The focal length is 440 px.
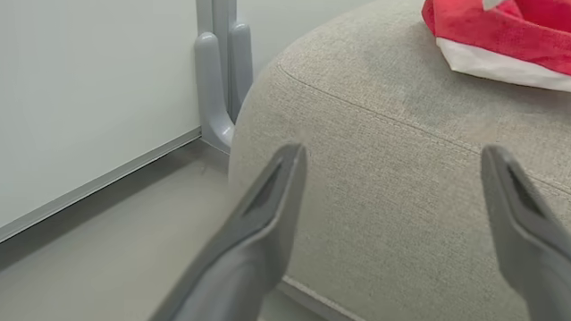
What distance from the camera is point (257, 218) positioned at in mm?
86

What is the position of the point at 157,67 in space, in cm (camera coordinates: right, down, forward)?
(-17.0, -13.0, 64.2)

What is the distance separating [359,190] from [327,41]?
6.20 inches

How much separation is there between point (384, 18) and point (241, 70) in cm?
34.7

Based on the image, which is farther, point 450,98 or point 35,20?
point 35,20

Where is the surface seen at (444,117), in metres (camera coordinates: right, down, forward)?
(0.129, -0.035, 0.336)

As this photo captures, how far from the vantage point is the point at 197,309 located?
0.07 m

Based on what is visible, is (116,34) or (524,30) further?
(116,34)

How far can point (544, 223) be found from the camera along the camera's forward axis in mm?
74

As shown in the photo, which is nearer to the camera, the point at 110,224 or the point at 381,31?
the point at 381,31

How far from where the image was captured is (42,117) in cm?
55.4

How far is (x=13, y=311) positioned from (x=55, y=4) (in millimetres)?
355

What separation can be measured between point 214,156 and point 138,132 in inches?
7.04

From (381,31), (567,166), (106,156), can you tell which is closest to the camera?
(567,166)

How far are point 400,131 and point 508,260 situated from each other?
10.67 inches

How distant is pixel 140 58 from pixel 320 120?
334mm

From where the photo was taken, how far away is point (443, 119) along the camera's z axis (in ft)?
1.10

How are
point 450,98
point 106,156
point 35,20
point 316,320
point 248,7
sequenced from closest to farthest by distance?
point 450,98 < point 35,20 < point 316,320 < point 106,156 < point 248,7

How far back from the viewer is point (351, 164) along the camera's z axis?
0.36 meters

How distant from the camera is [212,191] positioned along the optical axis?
751mm

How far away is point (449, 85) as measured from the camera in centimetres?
35.5

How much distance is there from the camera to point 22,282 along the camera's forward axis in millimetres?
611

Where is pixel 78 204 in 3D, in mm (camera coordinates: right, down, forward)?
(-297, 62, 721)
